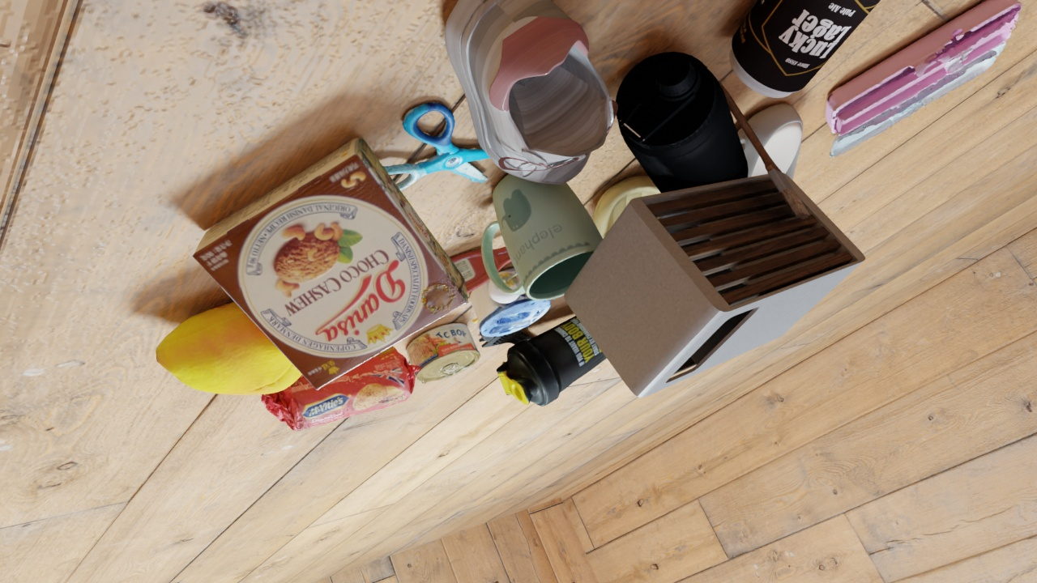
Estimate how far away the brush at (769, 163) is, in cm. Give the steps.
Edges: (722, 86), (807, 217)
True size across the view ≈ 13.8 cm
Size in the image = √((807 − 722)² + (217 − 86)²) = 156 px
Focal length ≈ 740 px
Distance = focal length × true size / size in the image = 740 × 13.8 / 156 = 65.5 cm
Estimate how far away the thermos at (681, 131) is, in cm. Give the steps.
Edges: (654, 55), (697, 186)
True size across the view ≈ 11.8 cm
Size in the image = √((697 − 654)² + (186 − 55)²) = 138 px
Distance = focal length × true size / size in the image = 740 × 11.8 / 138 = 63.3 cm
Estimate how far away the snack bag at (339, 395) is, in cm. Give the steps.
Edges: (272, 414), (415, 367)
True size across the view ≈ 17.2 cm
Size in the image = √((415 − 272)² + (414 − 367)²) = 151 px
Distance = focal length × true size / size in the image = 740 × 17.2 / 151 = 84.3 cm
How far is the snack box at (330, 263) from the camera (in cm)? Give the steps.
Edges: (253, 324), (415, 211)
True size across the view ≈ 14.9 cm
Size in the image = √((415 − 253)² + (324 − 211)²) = 198 px
Distance = focal length × true size / size in the image = 740 × 14.9 / 198 = 55.7 cm
